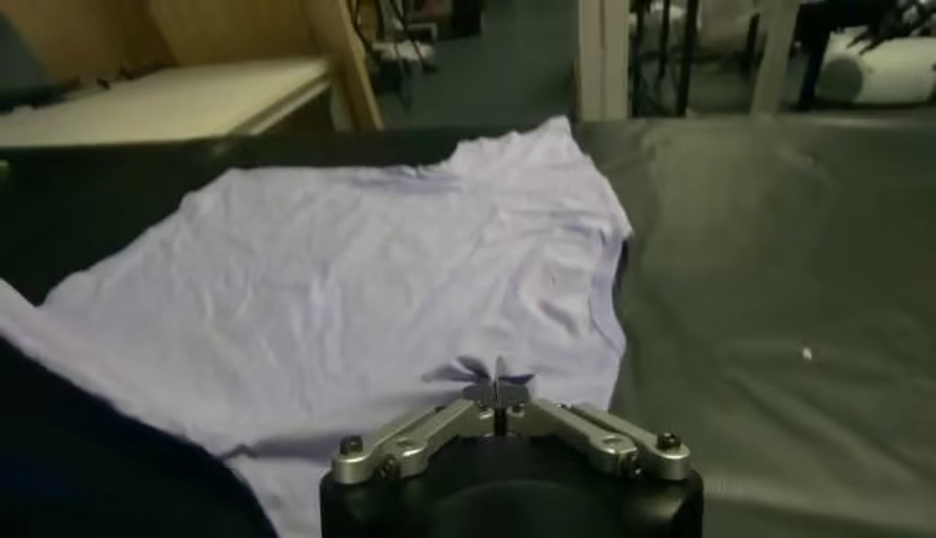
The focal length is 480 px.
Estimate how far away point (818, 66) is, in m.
1.93
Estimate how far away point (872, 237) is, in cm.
38.1
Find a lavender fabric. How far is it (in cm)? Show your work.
Pixel: (332, 291)
Opposite edges: (133, 415), (616, 198)
Span in pixels = √((616 − 133)² + (415 − 198)²) = 530 px
Actual span ≈ 44.1 cm
Distance from the camera = focal length × actual span / span in pixels = 480 × 44.1 / 530 = 39.9 cm
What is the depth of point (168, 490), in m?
0.30
